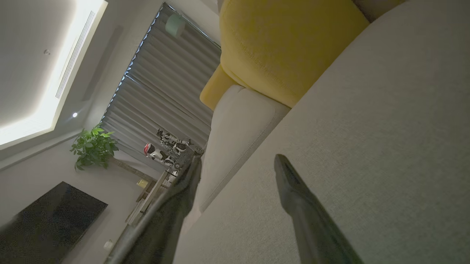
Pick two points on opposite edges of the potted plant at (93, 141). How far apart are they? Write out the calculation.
True span ≈ 64.0 cm
Endpoints: (92, 128), (95, 164)
Span in the image = sqrt((95 - 92)^2 + (164 - 128)^2) = 36 px
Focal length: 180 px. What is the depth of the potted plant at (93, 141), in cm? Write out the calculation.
Distance from the camera = focal length * true span / span in the image = 180 * 64.0 / 36 = 320.0 cm
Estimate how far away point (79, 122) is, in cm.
360.4
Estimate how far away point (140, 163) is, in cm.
406.1
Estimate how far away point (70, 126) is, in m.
3.425
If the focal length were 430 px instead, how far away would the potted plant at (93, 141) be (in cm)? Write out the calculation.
Distance from the camera = focal length * true span / span in the image = 430 * 64.0 / 36 = 764.4 cm
